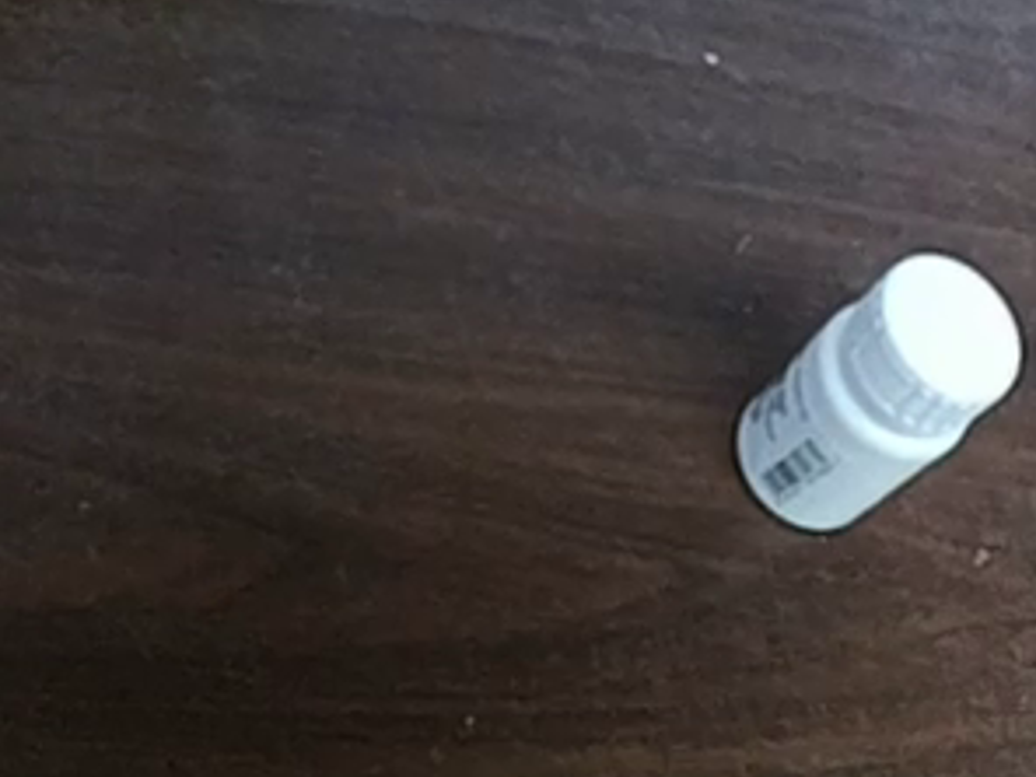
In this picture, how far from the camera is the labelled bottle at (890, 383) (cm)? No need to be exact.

19

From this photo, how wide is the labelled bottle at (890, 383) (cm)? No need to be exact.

3

